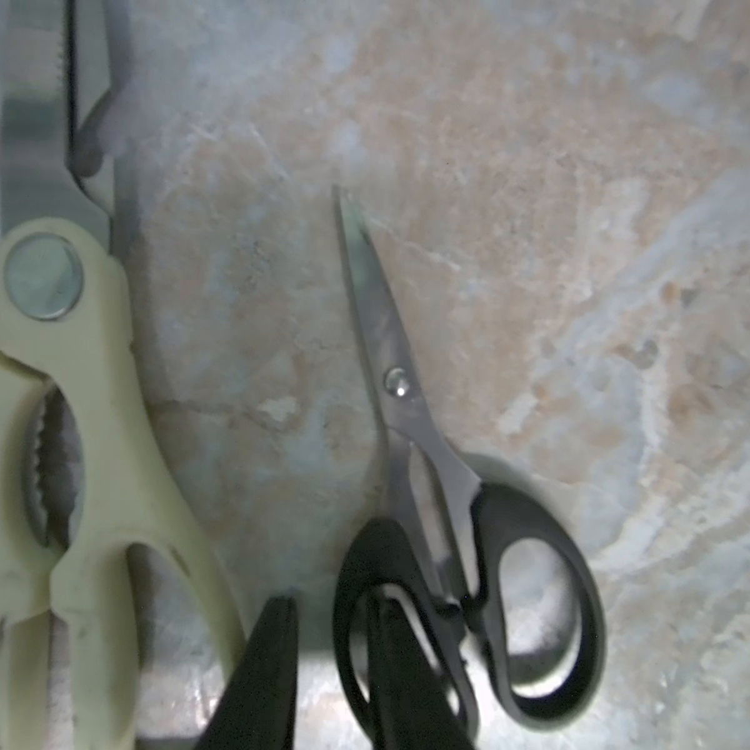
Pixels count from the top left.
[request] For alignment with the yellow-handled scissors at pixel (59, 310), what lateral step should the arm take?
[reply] Roughly 5.4 cm left.
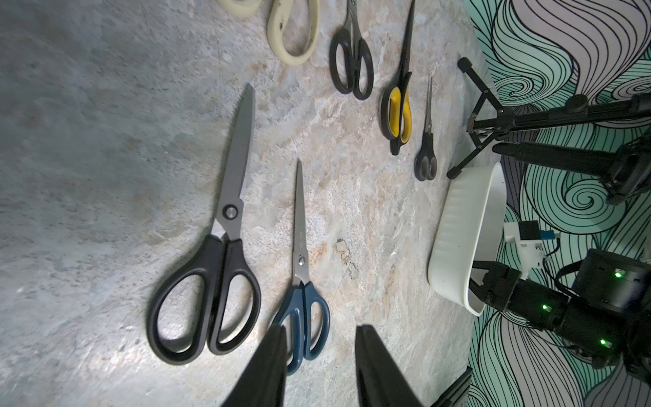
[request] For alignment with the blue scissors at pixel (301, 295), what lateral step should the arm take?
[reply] Roughly 1.7 cm left.
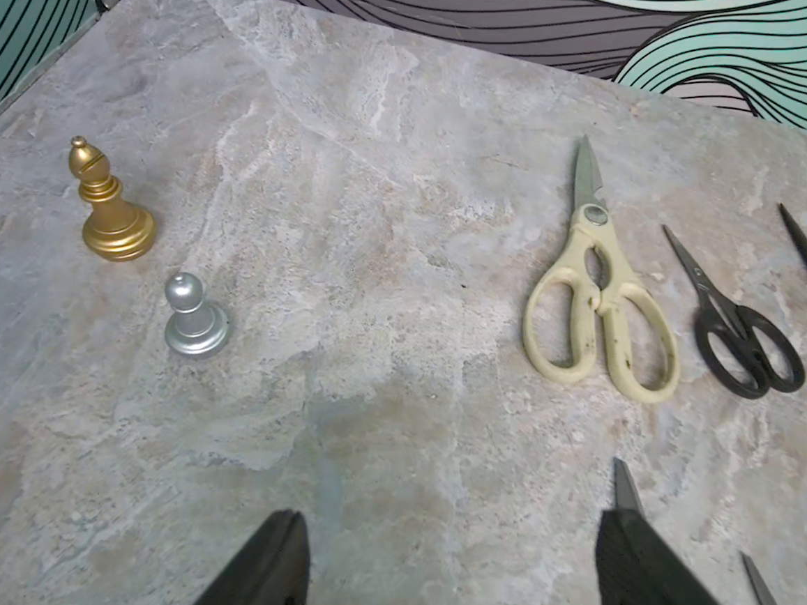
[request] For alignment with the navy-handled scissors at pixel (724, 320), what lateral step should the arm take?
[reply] Roughly 16.3 cm right.
